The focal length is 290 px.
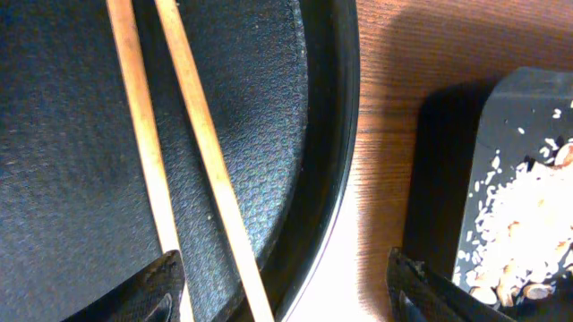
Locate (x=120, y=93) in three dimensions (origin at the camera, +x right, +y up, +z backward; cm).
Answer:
(-6.6, 2.7, -11.4)

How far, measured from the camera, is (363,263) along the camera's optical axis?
6.96 inches

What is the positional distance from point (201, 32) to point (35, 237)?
0.10m

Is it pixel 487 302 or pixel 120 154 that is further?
pixel 487 302

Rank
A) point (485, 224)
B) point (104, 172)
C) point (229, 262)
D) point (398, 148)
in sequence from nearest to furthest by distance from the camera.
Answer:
point (104, 172) < point (229, 262) < point (398, 148) < point (485, 224)

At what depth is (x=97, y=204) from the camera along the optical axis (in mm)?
119

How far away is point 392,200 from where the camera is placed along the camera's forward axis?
0.17 meters

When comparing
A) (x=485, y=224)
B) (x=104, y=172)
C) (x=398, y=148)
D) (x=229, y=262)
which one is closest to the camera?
(x=104, y=172)

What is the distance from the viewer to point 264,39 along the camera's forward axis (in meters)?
0.13

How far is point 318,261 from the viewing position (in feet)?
0.46

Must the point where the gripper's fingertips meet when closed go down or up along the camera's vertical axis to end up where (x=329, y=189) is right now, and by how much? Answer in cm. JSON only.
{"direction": "up", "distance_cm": 2.1}

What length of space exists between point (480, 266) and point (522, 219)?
0.154 ft

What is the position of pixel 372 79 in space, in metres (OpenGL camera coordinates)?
(0.045, 0.043, -0.153)

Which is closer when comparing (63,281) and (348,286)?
(63,281)

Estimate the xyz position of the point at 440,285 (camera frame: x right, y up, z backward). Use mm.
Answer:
(38, -30, -70)

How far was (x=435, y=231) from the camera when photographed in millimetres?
155

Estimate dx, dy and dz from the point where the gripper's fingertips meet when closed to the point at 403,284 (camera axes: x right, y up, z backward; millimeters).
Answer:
(34, -2, 13)

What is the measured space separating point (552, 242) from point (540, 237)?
1.9 centimetres

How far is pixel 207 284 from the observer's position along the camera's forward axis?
14.1 cm

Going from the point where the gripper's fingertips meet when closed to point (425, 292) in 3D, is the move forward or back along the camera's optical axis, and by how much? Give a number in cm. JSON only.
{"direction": "back", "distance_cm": 2.5}

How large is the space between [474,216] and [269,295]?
0.493ft

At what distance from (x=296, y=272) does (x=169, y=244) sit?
0.198ft

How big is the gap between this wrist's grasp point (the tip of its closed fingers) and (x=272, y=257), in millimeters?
54

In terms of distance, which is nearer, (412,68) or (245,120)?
(245,120)

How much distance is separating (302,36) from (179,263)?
10.6 cm

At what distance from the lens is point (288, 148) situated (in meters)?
0.14

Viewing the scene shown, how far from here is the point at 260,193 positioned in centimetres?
14.0
